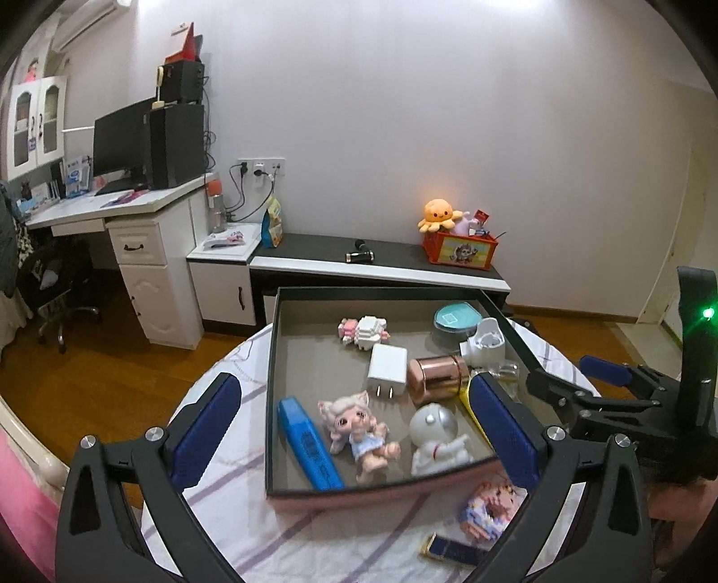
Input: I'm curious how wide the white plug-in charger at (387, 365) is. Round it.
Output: I'd put it at 4 cm.
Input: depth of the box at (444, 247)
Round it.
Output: Estimated at 120 cm.
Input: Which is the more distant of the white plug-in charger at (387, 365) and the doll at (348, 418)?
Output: The white plug-in charger, it's more distant.
